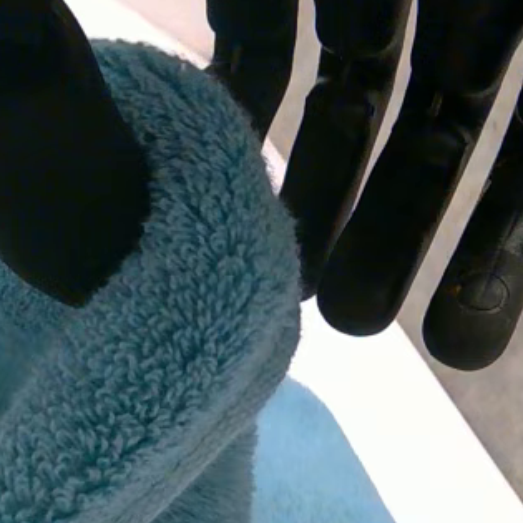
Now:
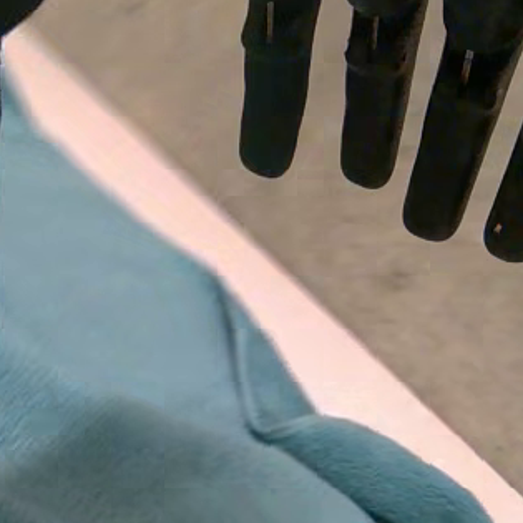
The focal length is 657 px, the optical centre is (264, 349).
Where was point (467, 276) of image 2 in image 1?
out of view
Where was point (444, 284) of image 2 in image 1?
out of view
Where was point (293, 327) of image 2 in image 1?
[490, 522]
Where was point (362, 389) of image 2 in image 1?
out of view
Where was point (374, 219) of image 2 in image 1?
out of view
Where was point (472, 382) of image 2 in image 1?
out of view
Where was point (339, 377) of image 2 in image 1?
out of view
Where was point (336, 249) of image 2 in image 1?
out of view
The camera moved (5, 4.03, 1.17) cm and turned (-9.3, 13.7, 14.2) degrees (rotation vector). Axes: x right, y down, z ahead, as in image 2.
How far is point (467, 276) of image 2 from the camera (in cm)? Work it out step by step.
Same point in image 1: out of view, so can't triangulate
Estimated depth ≈ 61.7 cm
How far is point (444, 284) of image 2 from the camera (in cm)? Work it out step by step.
Same point in image 1: out of view, so can't triangulate
Estimated depth ≈ 62.7 cm
